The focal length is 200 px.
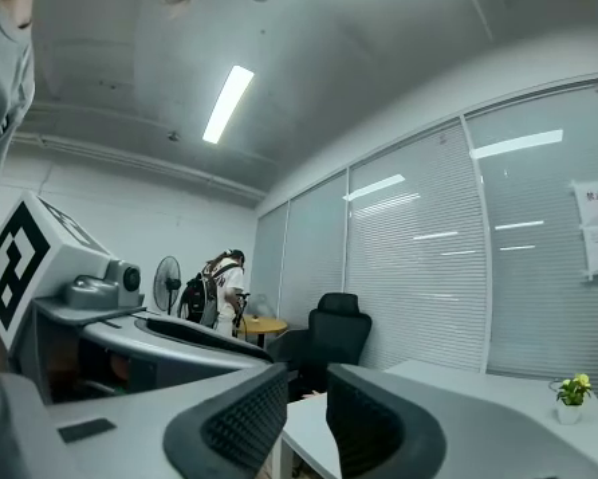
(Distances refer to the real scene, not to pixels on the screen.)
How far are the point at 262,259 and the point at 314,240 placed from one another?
114.9 centimetres

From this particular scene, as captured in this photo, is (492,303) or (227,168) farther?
(227,168)

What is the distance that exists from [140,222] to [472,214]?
3566 millimetres

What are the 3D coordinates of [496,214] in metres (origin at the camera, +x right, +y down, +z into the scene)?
(1.047, -0.164, 0.805)

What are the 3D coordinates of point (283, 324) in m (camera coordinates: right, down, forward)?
(-0.169, 0.884, 2.005)

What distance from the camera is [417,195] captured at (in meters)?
1.24

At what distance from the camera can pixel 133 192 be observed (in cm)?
247.1

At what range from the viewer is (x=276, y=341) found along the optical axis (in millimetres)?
1406

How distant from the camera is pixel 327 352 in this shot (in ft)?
4.23

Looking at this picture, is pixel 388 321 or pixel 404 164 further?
pixel 404 164

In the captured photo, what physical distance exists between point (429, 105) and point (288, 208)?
1.84 m

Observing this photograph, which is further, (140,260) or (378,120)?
(140,260)

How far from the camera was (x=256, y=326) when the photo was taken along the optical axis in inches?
68.27

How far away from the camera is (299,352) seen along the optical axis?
1.40 meters

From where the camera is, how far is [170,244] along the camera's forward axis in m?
2.65

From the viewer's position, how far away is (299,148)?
8.733 feet

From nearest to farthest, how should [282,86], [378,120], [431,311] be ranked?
[431,311] → [378,120] → [282,86]

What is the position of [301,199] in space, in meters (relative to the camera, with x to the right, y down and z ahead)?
(0.022, -0.480, 2.396)

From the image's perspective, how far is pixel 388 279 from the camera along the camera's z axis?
4.223 feet

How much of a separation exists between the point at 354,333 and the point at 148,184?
3.26 meters

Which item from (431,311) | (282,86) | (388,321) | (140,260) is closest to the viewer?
(431,311)

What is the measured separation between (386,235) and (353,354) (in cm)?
86.6

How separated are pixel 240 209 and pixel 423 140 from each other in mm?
2711
